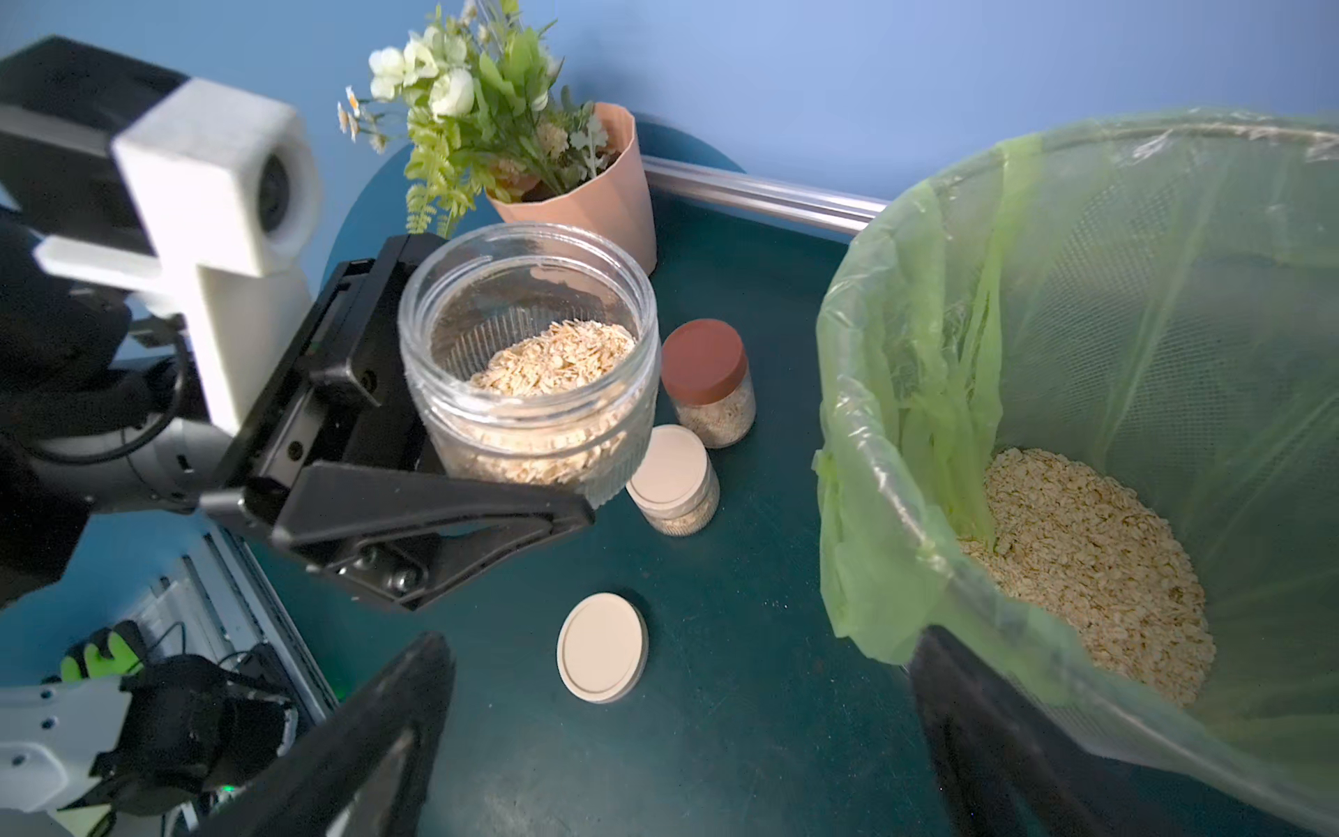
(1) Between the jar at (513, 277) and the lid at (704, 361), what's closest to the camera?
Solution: The jar
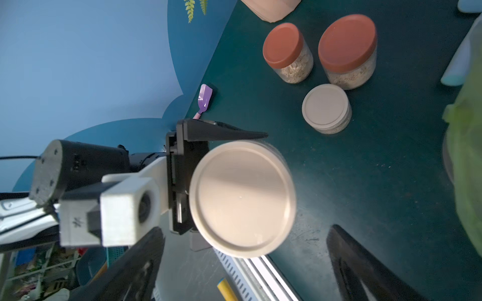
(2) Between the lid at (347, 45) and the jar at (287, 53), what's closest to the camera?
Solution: The lid
